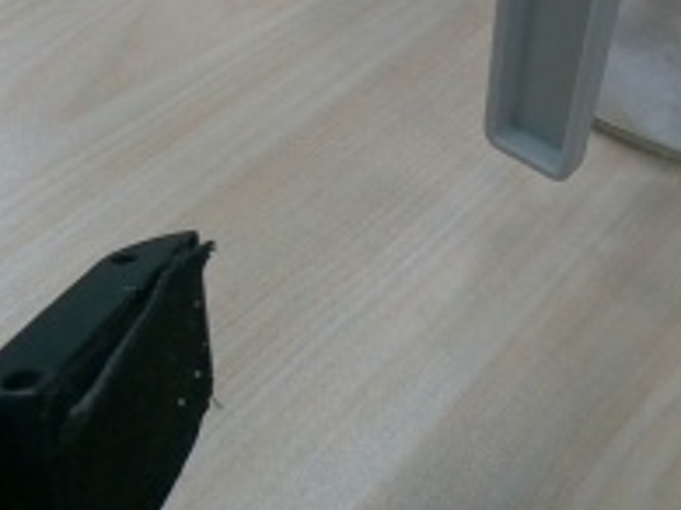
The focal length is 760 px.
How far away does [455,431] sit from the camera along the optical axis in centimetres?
15.0

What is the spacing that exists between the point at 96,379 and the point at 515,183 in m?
0.131

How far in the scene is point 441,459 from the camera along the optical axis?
0.483 feet

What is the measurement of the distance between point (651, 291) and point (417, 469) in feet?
0.213

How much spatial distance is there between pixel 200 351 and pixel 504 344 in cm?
8.1

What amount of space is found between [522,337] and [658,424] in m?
0.032

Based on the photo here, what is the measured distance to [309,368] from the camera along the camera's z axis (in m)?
0.163

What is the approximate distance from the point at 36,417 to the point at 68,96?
0.564 feet

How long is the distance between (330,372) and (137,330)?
0.085m

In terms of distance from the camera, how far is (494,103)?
0.502 feet

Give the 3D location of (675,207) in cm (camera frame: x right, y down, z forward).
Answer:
(8.1, -1.1, 17.3)

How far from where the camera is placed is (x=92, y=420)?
0.233 feet

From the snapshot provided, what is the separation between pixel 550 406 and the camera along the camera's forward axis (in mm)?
150

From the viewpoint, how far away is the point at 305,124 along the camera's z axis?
0.204m

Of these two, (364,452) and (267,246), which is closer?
(364,452)

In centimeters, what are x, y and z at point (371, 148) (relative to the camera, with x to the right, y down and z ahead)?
(0.9, -2.8, 19.6)

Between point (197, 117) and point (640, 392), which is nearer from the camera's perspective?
point (640, 392)

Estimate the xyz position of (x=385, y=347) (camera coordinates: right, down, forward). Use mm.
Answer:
(10, 20, 163)

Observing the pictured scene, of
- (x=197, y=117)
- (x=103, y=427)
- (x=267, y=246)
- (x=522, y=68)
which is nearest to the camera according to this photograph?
(x=103, y=427)

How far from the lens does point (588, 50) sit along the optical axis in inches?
5.21

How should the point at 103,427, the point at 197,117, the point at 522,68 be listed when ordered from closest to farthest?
the point at 103,427
the point at 522,68
the point at 197,117

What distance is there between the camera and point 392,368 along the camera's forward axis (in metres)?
0.160
